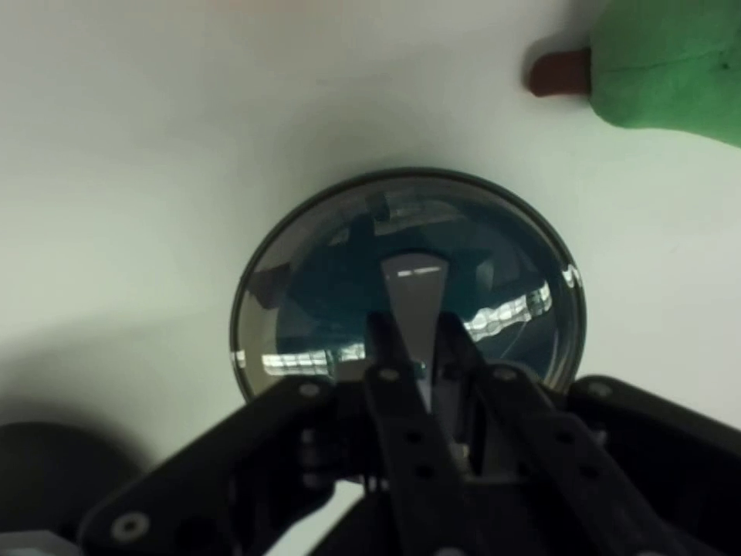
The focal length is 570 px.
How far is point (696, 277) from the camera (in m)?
0.238
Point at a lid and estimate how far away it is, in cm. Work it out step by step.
Location: (414, 244)
Edge pixels: (239, 285), (579, 276)
Span in the image = √((579 - 239)² + (285 - 276)²) = 340 px
Physical span ≈ 11.0 cm
Depth = focal length × physical span / span in the image = 570 × 11.0 / 340 = 18.4 cm
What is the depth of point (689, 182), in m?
0.219
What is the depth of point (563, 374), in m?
0.190
